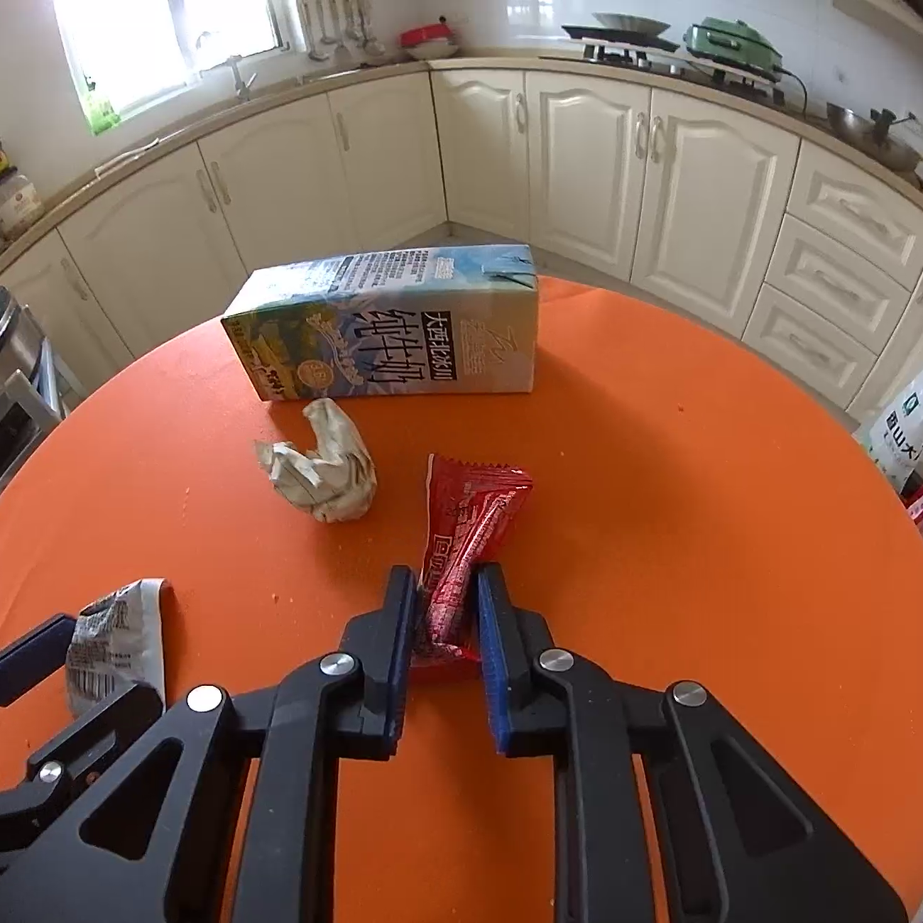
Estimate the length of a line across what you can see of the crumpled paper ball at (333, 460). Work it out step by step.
Physical size ~ 3.3 cm
Endpoints: (284, 499), (362, 439)
Size in pixels = sqrt((362 - 284)**2 + (499 - 439)**2) = 98 px
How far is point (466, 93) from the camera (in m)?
1.109
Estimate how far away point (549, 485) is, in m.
0.152
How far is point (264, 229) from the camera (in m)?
1.156
